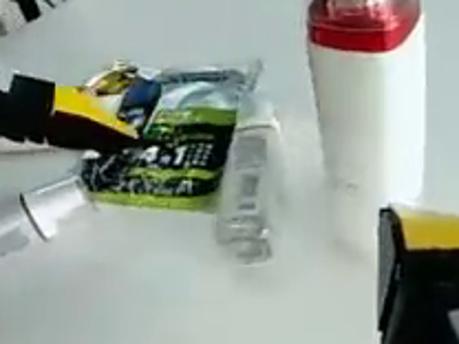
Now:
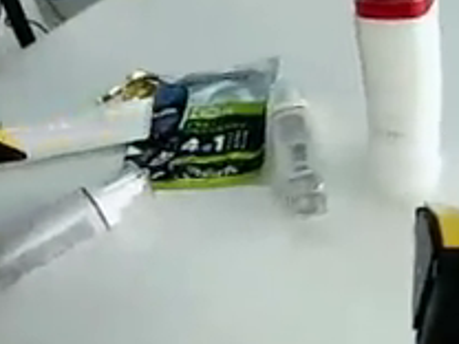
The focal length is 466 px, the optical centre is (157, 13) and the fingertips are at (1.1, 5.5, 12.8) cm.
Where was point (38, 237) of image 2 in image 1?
out of view
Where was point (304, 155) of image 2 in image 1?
[255, 189]
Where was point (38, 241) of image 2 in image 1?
out of view
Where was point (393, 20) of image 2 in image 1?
[356, 53]
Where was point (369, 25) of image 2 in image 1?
[325, 54]
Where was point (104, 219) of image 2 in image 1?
[39, 230]
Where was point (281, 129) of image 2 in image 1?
[240, 151]
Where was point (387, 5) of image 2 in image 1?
[350, 33]
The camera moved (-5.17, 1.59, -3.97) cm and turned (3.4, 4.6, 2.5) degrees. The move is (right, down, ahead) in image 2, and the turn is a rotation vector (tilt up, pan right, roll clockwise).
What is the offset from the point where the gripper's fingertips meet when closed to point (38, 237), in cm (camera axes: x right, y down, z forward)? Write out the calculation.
In image 1: out of view, so can't triangulate
Depth by eye ≈ 26.5 cm
Right of the camera ≈ -7.6 cm
Down from the camera ≈ 14.3 cm
From the fingertips = (right, down, depth) - fingertips = (-7.6, 14.3, 26.5) - (1.1, 5.5, 12.8) = (-8.7, 8.8, 13.7) cm
Between the fingers? no
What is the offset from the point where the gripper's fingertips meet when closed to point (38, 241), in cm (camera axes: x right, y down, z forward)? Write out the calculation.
In image 1: out of view, so can't triangulate
Depth by eye ≈ 26.3 cm
Right of the camera ≈ -7.5 cm
Down from the camera ≈ 14.5 cm
From the fingertips = (right, down, depth) - fingertips = (-7.5, 14.5, 26.3) - (1.1, 5.5, 12.8) = (-8.6, 9.0, 13.5) cm
Between the fingers? no
